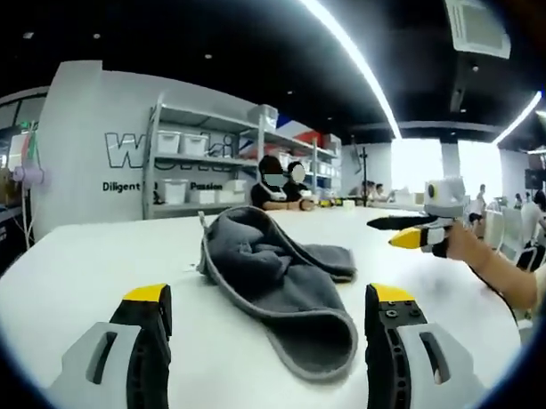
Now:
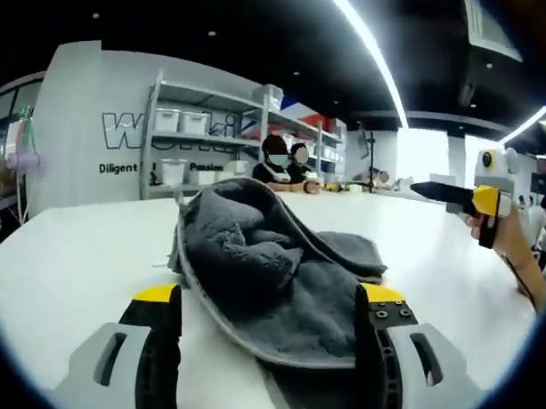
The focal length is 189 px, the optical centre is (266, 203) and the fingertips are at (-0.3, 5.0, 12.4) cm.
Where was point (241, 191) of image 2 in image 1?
[246, 217]
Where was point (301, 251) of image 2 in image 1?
[290, 258]
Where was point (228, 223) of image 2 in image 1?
[240, 239]
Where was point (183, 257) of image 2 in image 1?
[210, 261]
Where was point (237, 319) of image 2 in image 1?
[247, 298]
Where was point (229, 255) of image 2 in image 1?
[243, 258]
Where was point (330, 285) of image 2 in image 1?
[310, 280]
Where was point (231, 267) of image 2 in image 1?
[244, 265]
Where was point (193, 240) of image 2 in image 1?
[216, 250]
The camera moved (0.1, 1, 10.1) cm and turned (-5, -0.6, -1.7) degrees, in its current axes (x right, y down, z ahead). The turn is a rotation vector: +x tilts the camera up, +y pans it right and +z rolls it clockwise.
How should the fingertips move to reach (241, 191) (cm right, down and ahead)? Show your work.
In image 1: (246, 217)
Lens distortion: small
Corrected for the turn = (246, 217) rotated by (5, 0.6, 1.7) degrees = (248, 200)
Shift in y = 200 - 191 = 9 px, too small to triangulate
Depth ≈ 24.5 cm
Right of the camera = (x - centre x) · depth / focal length = (241 - 266) · 24.5 / 189 = -3.2 cm
Down from the camera = (y - centre y) · depth / focal length = (191 - 203) · 24.5 / 189 = -1.6 cm
From the fingertips = (right, down, depth) - fingertips = (-3.2, -1.6, 24.5) - (-0.3, 5.0, 12.4) = (-2.9, -6.6, 12.1) cm
Between the fingers? no
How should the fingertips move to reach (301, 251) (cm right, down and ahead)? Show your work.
In image 1: (290, 258)
Lens distortion: too large to triangulate
Depth ≈ 20.9 cm
Right of the camera ≈ 4.0 cm
Down from the camera ≈ 5.4 cm
From the fingertips = (right, down, depth) - fingertips = (4.0, 5.4, 20.9) - (-0.3, 5.0, 12.4) = (4.3, 0.4, 8.5) cm
Between the fingers? no
